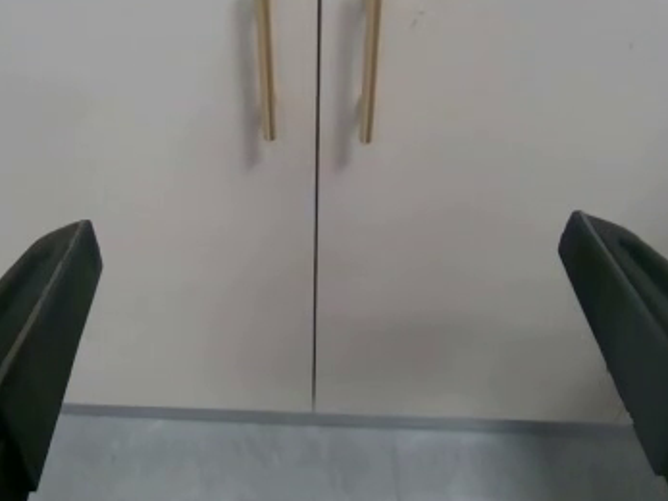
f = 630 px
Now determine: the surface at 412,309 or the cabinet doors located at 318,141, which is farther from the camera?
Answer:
the surface at 412,309
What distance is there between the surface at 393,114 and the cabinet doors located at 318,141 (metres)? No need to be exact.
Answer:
0.07 m
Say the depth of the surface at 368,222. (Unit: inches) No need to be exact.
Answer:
24 in
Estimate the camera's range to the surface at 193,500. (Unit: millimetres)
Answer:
830 mm
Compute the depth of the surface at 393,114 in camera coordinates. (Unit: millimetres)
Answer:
527 mm
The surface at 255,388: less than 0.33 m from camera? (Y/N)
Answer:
N
